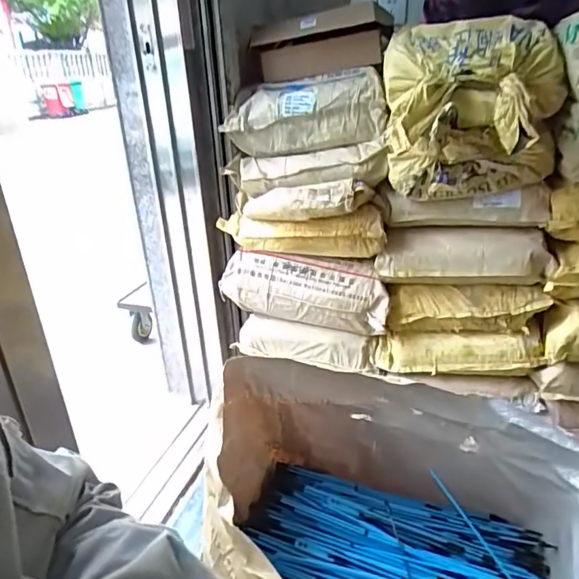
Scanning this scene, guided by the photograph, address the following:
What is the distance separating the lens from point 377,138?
1.169 meters

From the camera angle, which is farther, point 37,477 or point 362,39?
point 362,39

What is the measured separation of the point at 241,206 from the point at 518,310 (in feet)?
2.442

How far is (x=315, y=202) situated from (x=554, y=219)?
0.538 meters

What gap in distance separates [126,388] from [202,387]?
0.712m

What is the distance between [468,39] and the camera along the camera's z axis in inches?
44.51

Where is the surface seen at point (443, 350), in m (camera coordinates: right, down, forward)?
(0.412, 0.163, 1.327)

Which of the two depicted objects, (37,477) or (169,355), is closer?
(37,477)

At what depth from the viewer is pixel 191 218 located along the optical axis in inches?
54.72

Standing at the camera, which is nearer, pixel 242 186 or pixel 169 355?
pixel 242 186

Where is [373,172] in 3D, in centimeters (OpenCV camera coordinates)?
(20.1, -27.9, 118.9)

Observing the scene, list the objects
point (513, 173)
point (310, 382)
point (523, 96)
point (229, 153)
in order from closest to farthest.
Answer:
point (310, 382)
point (523, 96)
point (513, 173)
point (229, 153)

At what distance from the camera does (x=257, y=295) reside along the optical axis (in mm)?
1366

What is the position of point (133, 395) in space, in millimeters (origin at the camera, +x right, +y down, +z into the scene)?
(-667, 452, 2121)

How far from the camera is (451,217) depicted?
1174 mm

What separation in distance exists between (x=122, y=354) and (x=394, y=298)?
1.317 meters

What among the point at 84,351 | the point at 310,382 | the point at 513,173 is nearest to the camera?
the point at 310,382

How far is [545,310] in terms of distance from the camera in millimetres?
1228

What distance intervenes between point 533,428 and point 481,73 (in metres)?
0.803

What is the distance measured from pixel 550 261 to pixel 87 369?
1907 millimetres

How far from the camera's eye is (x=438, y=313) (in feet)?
4.154

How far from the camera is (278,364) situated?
61.9 centimetres

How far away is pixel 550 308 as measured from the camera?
121.6 cm
